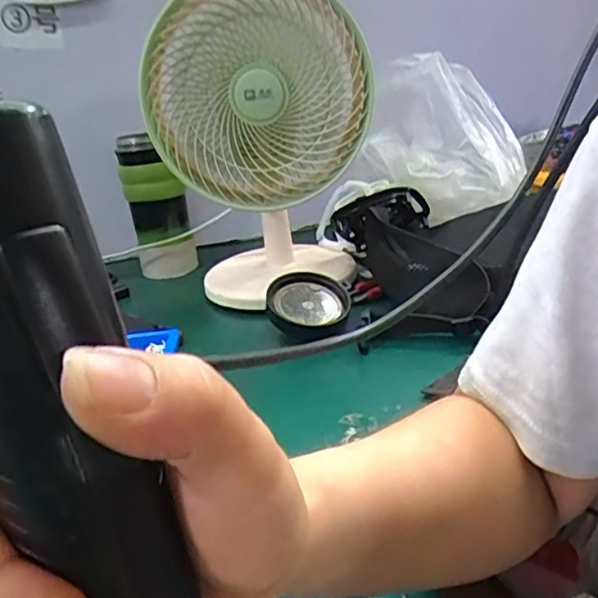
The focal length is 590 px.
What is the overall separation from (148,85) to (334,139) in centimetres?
18.7

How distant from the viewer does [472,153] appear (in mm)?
712

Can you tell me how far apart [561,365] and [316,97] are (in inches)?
15.81

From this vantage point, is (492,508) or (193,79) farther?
(193,79)

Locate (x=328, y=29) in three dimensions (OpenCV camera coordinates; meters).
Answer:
(0.029, -0.265, 0.576)

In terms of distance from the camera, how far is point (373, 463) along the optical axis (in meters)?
0.229

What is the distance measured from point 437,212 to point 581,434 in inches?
18.61

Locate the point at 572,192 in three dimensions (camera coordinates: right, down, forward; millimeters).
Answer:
(124, -49, 266)

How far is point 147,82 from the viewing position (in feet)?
1.829

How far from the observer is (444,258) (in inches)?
24.27

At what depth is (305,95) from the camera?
1.921ft

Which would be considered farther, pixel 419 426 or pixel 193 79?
pixel 193 79

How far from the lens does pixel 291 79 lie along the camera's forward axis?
578 mm

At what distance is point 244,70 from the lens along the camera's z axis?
0.562 m

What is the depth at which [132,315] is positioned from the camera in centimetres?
68.1

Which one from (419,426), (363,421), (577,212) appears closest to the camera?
(577,212)

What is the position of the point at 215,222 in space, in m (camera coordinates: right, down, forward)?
(-0.111, -0.101, 0.771)

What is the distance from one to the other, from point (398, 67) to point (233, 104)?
287mm

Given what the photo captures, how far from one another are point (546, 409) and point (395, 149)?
55.4cm

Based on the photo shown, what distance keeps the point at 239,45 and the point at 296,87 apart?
0.084 metres

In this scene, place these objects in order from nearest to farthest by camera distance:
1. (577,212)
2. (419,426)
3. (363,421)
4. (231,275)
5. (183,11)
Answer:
(577,212) → (419,426) → (363,421) → (183,11) → (231,275)

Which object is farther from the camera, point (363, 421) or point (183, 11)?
point (183, 11)

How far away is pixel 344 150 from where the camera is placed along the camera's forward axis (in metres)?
0.595
